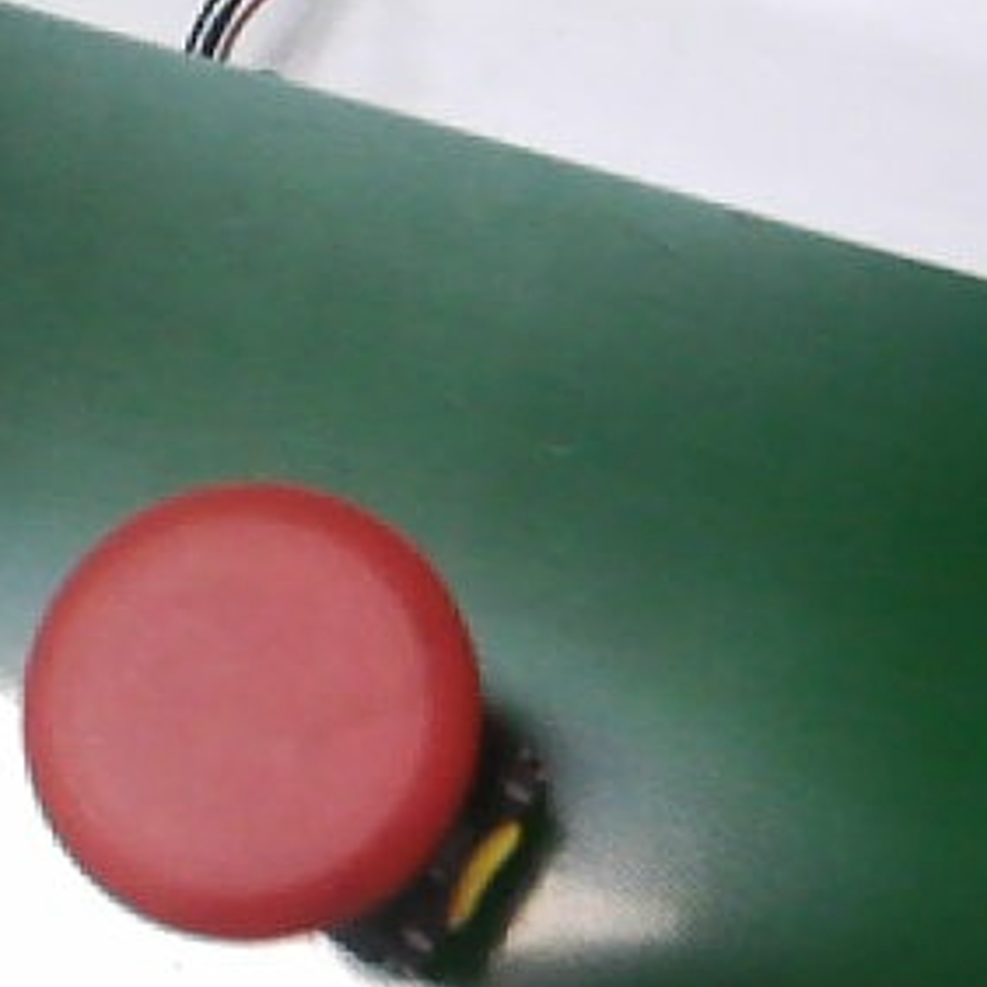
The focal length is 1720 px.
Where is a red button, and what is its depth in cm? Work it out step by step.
Pixel: (253, 698)
Edges: (26, 712), (481, 712)
Size in pixels = 481 - 26 = 455 px
Actual size ≈ 3.6 cm
Distance = focal length × actual size / size in pixels = 1720 × 3.6 / 455 = 13.6 cm
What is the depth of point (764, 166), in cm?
29.9
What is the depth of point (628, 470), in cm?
22.0
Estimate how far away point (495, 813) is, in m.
0.192
